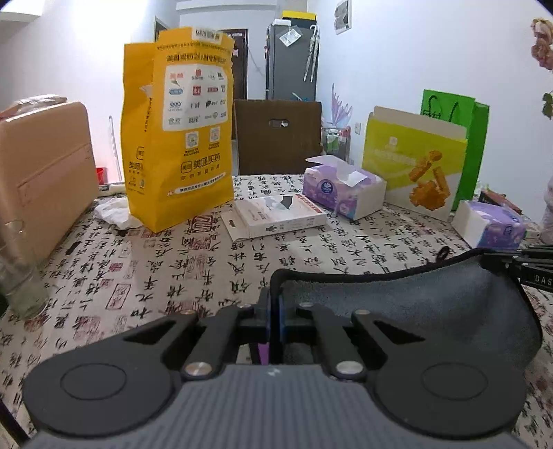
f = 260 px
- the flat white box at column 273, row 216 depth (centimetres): 40
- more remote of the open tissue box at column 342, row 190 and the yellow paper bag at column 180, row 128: open tissue box
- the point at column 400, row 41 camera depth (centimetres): 106
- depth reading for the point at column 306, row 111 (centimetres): 108
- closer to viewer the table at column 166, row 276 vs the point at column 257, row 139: table at column 166, row 276
